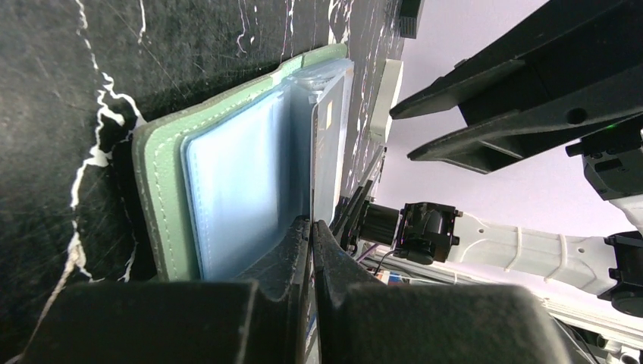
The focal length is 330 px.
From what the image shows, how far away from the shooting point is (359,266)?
0.088m

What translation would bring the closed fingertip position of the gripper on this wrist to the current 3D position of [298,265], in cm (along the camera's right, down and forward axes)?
(-0.2, 0.4, -6.0)

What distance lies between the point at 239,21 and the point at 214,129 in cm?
3.9

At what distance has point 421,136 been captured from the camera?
738 mm

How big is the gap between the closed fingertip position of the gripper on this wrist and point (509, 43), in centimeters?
14.4

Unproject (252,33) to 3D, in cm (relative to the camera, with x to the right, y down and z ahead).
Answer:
(-2.0, -4.9, 10.5)

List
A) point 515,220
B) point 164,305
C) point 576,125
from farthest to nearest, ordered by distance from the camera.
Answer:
point 515,220
point 576,125
point 164,305

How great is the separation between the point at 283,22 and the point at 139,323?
0.119 meters

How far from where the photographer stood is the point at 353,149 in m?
0.358

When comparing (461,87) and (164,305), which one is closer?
(164,305)

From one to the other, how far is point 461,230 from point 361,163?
0.585ft

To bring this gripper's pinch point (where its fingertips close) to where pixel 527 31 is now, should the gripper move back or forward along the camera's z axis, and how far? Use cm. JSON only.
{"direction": "forward", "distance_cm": 2.3}

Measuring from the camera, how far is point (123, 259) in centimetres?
7.5

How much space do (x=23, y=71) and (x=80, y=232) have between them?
0.098ft

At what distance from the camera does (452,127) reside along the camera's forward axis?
0.708m

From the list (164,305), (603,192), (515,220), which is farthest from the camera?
(515,220)

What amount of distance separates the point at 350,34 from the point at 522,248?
15.42 inches

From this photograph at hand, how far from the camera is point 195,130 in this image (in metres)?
0.075

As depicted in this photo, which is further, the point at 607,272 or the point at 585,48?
the point at 607,272

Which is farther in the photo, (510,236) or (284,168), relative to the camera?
(510,236)

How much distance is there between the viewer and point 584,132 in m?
0.185

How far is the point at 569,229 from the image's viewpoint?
2.326ft

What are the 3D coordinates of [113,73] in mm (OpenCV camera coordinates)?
(-38, -21, 61)

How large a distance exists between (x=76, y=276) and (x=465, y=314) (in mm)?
70

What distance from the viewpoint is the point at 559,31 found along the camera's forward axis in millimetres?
166

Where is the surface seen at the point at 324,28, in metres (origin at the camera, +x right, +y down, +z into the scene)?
(0.005, -0.082, 0.170)

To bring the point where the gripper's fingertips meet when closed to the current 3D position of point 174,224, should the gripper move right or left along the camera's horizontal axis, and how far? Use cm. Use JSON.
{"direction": "left", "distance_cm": 2.9}
